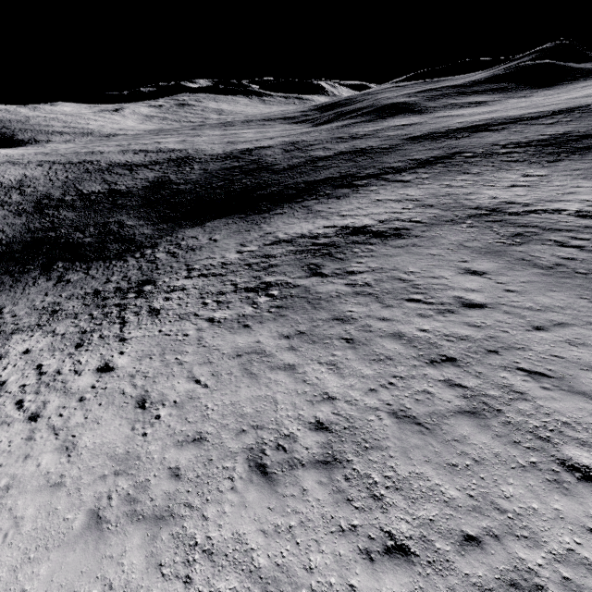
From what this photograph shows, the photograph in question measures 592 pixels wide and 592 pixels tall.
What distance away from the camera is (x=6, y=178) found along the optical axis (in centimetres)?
6831

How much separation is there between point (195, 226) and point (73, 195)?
37739 mm

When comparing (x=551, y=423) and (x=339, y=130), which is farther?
(x=339, y=130)

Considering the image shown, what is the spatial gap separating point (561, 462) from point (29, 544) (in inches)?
489

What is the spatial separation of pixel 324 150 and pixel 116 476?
59.3 meters

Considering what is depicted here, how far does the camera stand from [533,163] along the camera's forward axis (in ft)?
91.5

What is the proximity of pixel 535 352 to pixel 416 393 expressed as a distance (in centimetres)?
403

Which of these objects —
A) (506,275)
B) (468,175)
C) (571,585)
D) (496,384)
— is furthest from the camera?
(468,175)

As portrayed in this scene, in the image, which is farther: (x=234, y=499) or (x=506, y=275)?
(x=506, y=275)

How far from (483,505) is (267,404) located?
6048 millimetres

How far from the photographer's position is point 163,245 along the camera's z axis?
122 feet

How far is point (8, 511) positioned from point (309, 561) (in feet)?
28.0

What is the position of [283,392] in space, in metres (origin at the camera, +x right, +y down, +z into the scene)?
(-0.42, 3.28, 10.05)

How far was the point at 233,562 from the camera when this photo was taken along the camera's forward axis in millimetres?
5930

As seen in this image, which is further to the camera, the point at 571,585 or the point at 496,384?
the point at 496,384

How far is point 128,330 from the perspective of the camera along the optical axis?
18.5 metres

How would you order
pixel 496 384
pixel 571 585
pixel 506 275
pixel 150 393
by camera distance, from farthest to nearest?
pixel 506 275 → pixel 150 393 → pixel 496 384 → pixel 571 585

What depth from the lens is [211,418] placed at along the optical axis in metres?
9.71

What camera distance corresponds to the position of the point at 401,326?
1189cm

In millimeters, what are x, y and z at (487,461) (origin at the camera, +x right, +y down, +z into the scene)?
(4329, 3724, 6676)

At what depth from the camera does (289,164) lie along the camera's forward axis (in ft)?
174

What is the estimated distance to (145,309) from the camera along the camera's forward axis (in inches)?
834

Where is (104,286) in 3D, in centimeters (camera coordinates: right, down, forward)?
(-1914, -97, 2966)
